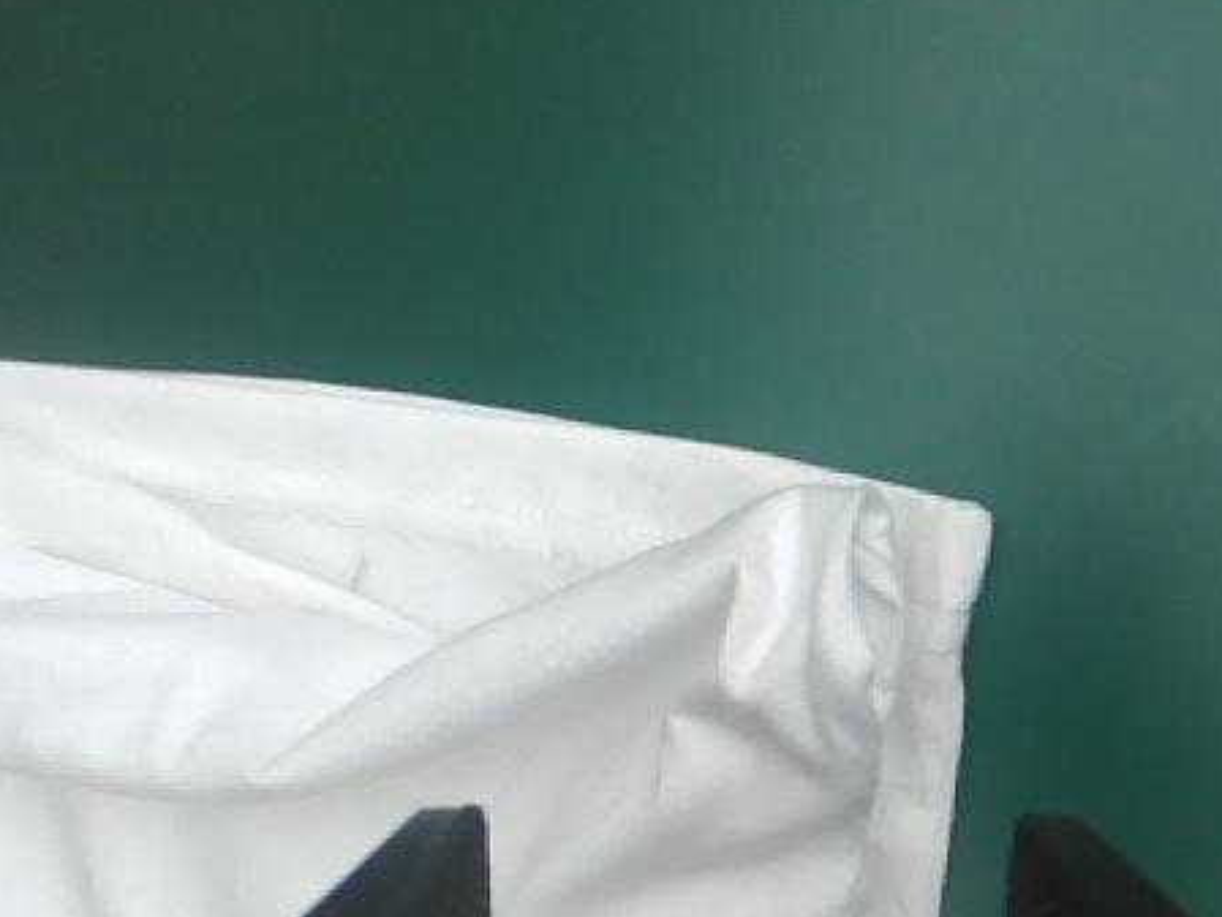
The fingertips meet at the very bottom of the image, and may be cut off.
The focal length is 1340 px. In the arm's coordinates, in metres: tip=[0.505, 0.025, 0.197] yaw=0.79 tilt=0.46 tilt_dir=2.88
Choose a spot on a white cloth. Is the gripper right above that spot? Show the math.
White cloth: pixel (200, 629)
Spot straight below the gripper: (891, 767)
Offset right in the picture: about -0.115 m
Offset up in the picture: about 0.021 m
Picture right, in the arm's axes = (cos(yaw), sin(yaw)) = (cos(0.79), sin(0.79)) = (0.704, 0.710)
Picture up, in the arm's axes = (-sin(yaw), cos(yaw)) = (-0.710, 0.704)
Move = offset right * picture right + offset up * picture up = -0.115 * (0.704, 0.710) + 0.021 * (-0.710, 0.704) = (-0.096, -0.067) m
Target = tip + move = (0.505, 0.025) + (-0.096, -0.067) = (0.409, -0.042) m
Distance to move = sqrt((-0.096)^2 + (-0.067)^2) = 0.117 m
Lined up (within 0.02 m)? 0.117 >= 0.02, so no
